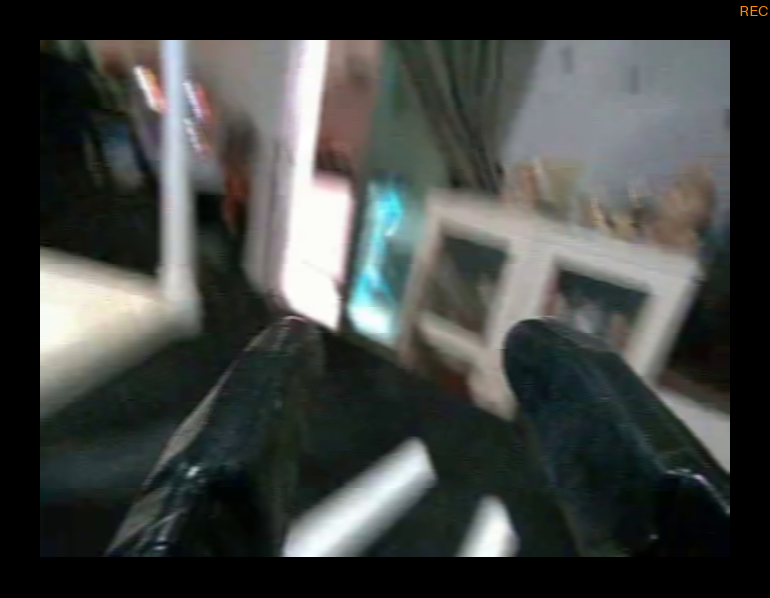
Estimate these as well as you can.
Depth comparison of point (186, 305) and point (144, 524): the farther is point (186, 305).
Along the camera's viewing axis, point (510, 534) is 35.7 cm out.
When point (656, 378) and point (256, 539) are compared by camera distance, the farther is point (656, 378).
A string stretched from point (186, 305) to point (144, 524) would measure 63.6 cm.
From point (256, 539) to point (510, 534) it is 35.9 cm.
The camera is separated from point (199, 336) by 57.7 cm.
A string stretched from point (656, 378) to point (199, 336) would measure 100.7 cm.
